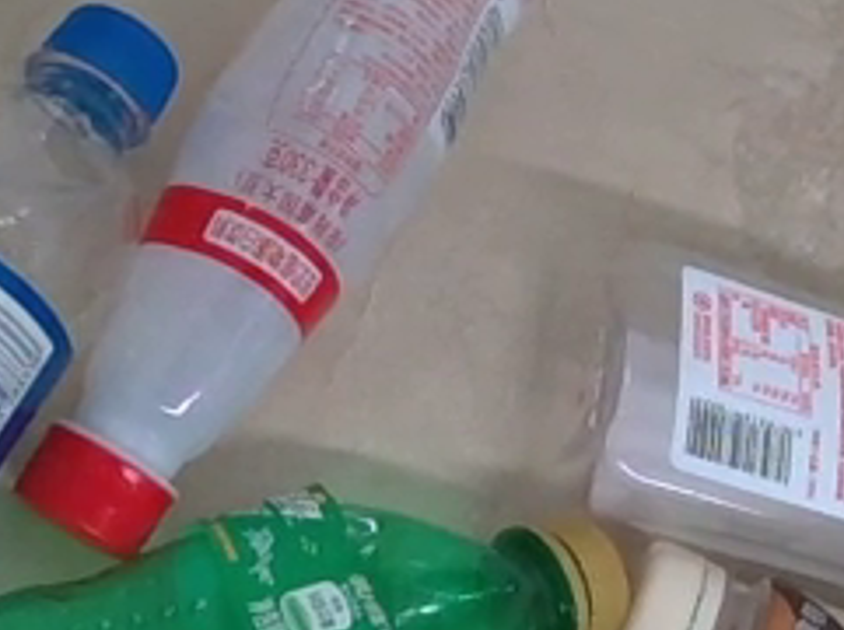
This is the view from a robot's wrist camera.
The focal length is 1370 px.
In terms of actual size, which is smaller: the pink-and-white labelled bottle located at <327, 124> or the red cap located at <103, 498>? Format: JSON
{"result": "red cap"}
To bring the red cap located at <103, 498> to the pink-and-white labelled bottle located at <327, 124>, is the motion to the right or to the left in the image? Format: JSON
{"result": "right"}
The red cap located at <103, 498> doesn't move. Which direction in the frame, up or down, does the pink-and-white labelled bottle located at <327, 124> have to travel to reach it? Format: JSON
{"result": "down"}
